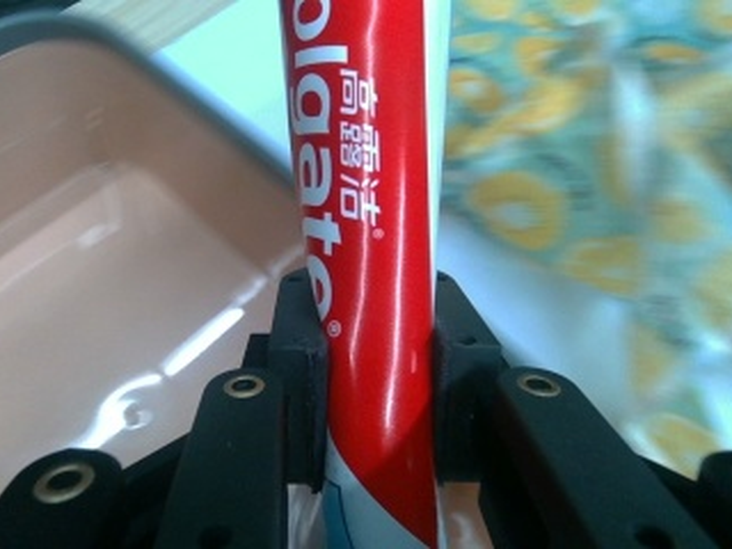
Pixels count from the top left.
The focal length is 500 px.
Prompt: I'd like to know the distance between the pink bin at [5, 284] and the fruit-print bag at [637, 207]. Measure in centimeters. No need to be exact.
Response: 35

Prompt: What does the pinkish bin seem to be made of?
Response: It seems to be made of smooth, shiny plastic.

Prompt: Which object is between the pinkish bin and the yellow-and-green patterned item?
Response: The red Colgate tube is between them.

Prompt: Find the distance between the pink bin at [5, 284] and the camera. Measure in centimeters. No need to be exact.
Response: 23

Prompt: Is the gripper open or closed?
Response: Closed around the red tube

